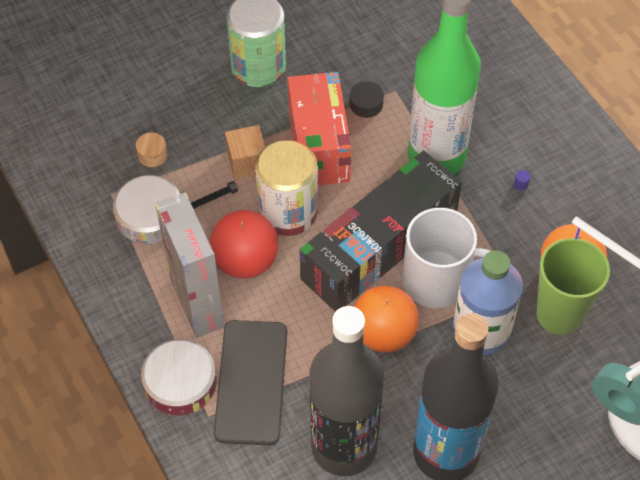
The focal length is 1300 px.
the cylinder near x=151, y=149 or the surface at x=340, y=344 in front = surface at x=340, y=344
depth of the cup near x=570, y=276 (cm) = 141
the surface at x=75, y=421 vs the surface at x=193, y=319 nearer camera = surface at x=193, y=319
proximity winner the can near x=179, y=377 vs the surface at x=116, y=462 = can near x=179, y=377
the surface at x=399, y=423 camera distance (cm) = 149
measured depth of the surface at x=415, y=380 (cm) = 152
the surface at x=138, y=133 z-depth (cm) = 171
